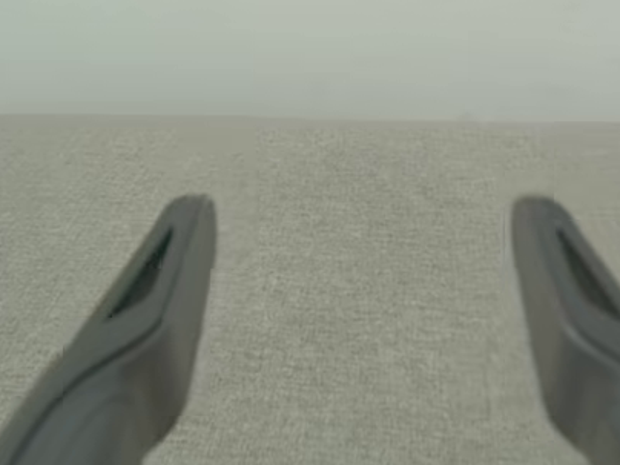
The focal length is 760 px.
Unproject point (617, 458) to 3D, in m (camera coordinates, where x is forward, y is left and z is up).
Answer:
(0.073, -0.030, -0.022)

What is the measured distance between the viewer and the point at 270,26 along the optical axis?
0.64 metres

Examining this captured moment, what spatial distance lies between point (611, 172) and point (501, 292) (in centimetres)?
13.3

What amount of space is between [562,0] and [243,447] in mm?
467

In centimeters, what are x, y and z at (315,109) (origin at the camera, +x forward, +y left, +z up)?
(67.6, -0.5, 11.3)

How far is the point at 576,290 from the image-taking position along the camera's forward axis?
87 mm

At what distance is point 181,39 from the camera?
652mm

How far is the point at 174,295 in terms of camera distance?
88 millimetres

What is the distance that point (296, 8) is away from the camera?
2.038 feet

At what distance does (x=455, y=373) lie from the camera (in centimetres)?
29.5

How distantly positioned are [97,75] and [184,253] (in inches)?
25.03

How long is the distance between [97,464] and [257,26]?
1.966 feet

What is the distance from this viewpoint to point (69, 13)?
2.142 ft

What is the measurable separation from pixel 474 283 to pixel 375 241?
0.05m

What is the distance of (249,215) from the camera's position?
1.272 ft

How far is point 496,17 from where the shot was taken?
1.975ft

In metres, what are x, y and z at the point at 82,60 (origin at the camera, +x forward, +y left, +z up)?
(0.679, 0.206, 0.157)
